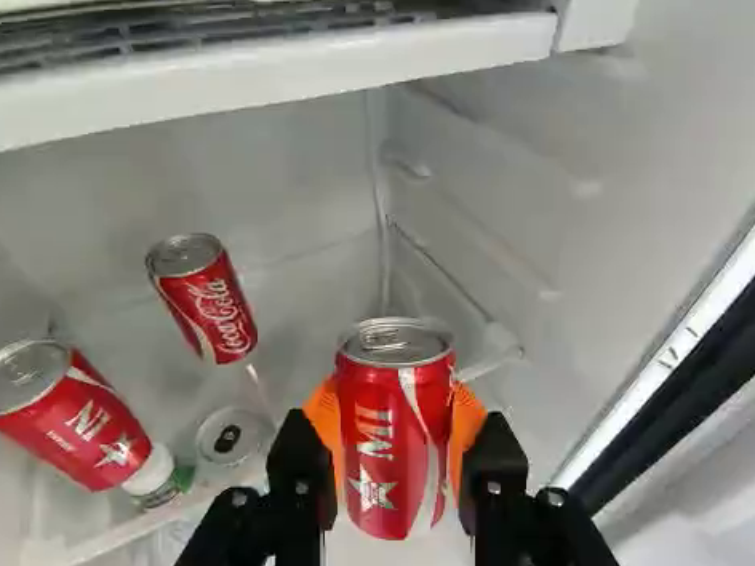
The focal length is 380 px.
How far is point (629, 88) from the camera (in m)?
0.191
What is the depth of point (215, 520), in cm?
11.6
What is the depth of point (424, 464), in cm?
13.8
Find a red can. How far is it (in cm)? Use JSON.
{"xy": [394, 360], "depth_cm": 13.2}
